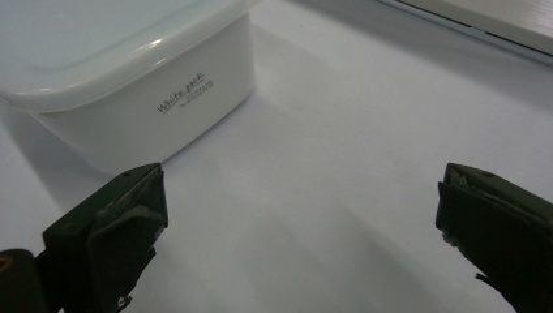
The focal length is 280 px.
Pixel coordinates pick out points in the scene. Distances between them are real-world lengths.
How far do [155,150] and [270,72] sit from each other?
9.1 centimetres

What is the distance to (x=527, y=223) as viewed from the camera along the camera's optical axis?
62 mm

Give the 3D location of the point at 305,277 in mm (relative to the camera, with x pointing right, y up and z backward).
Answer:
(12, -51, -118)

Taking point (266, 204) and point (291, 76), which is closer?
point (266, 204)

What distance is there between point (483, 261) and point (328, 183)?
7.5cm

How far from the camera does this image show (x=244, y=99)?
177 mm

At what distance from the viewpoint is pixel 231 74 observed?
0.498 ft

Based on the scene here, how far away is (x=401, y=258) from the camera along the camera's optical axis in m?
0.120

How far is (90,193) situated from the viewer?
143 millimetres

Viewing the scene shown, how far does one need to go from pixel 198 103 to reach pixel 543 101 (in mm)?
194

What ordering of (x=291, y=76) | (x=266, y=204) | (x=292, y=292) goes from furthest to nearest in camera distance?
(x=291, y=76), (x=266, y=204), (x=292, y=292)

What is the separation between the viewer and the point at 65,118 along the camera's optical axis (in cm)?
10.6

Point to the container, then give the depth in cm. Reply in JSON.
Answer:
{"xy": [131, 72], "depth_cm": 10.4}

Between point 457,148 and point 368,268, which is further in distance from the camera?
point 457,148

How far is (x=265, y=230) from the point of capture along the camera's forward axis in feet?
0.427

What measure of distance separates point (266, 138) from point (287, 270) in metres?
0.071

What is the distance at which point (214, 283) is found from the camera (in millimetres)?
118

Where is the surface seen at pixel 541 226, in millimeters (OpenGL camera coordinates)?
(57, -15, -60)
